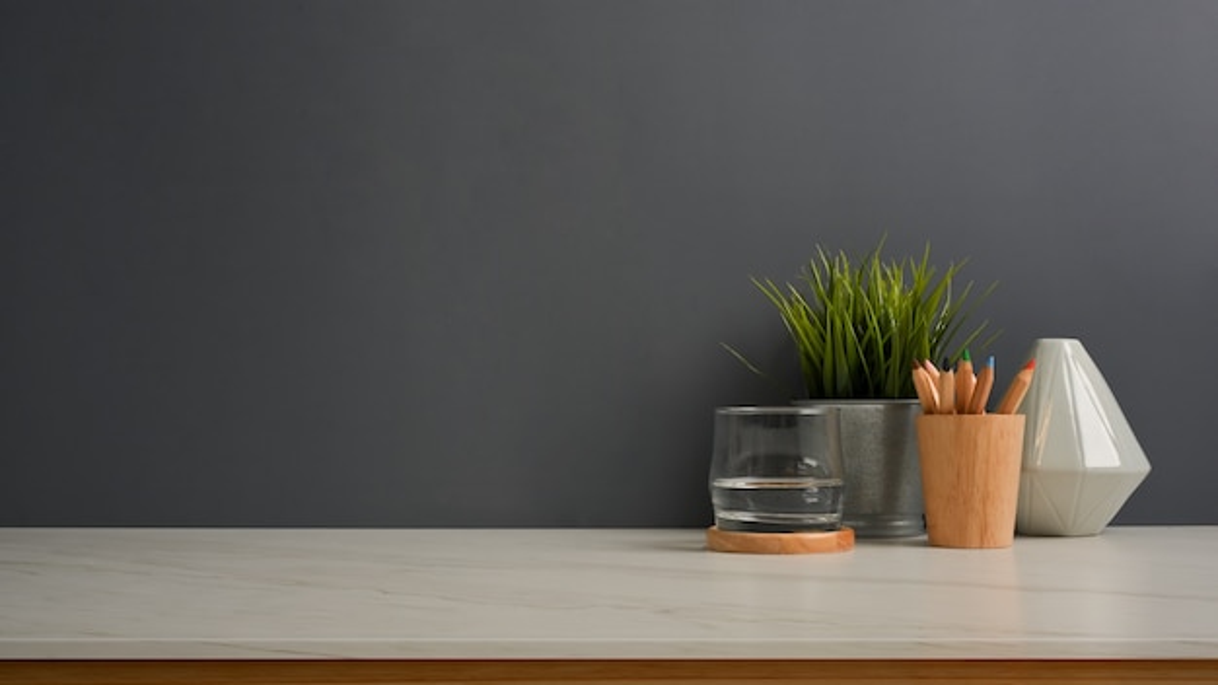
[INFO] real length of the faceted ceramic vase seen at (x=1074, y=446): 0.14m
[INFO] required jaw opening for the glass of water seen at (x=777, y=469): 0.09m
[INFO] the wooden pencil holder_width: 0.07m
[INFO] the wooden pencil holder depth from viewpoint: 1.36m
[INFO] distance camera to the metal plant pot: 1.43m
